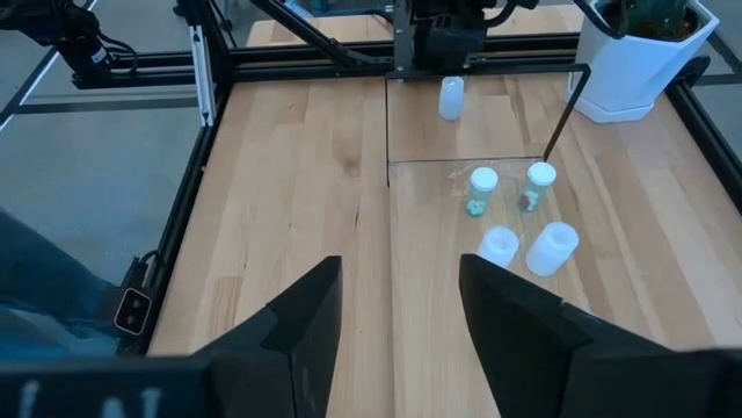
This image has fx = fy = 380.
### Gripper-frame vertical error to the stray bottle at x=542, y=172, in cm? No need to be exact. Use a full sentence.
The gripper's vertical error to the stray bottle at x=542, y=172, expressed in its own frame, is 5 cm down.

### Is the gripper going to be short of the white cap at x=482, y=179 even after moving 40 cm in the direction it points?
no

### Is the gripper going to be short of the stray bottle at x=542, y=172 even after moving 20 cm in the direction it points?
yes

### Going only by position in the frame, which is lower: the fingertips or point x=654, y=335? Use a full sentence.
In the frame, point x=654, y=335 appears lower than the fingertips.

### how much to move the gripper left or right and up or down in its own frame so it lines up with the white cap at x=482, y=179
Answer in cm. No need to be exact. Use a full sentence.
The alignment correction needed for the white cap at x=482, y=179 in the tool frame is 10 cm to the right and 5 cm down.

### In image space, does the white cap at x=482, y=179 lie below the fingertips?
No.

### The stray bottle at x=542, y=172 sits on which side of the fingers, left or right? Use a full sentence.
With the gripper as reference, the stray bottle at x=542, y=172 sits to the right.

